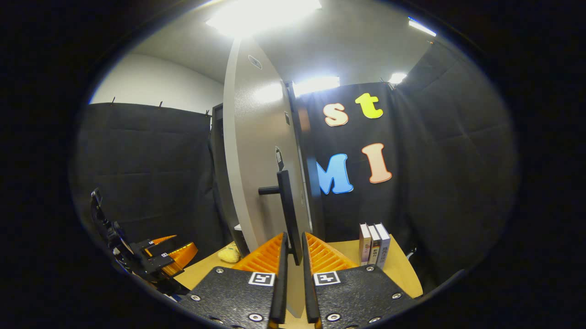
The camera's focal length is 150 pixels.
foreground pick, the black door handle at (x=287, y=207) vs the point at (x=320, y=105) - The black door handle at (x=287, y=207)
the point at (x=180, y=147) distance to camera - 941 millimeters
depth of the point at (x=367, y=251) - 479 millimeters
